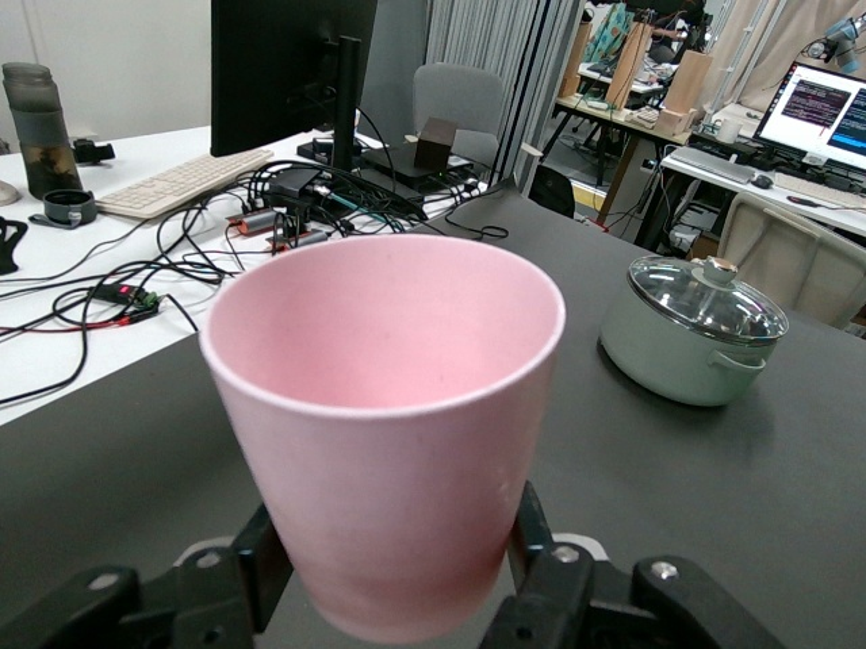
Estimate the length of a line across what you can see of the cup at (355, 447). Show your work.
Actual size ≈ 9.1 cm
Edge pixels: (319, 611), (404, 236)
Apparent size = √((404 − 319)² + (611 − 236)²) = 385 px
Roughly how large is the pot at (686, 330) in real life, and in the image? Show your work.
Actual size ≈ 21.0 cm
Edge pixels: (627, 288), (761, 370)
Apparent size = √((761 − 627)² + (370 − 288)²) = 157 px
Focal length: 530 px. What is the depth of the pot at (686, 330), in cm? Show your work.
Distance = focal length × actual size / apparent size = 530 × 21.0 / 157 = 70.9 cm
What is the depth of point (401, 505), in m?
0.09
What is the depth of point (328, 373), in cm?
14.0
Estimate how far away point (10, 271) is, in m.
0.75
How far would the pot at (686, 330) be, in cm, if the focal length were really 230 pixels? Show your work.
Distance = focal length × actual size / apparent size = 230 × 21.0 / 157 = 30.8 cm
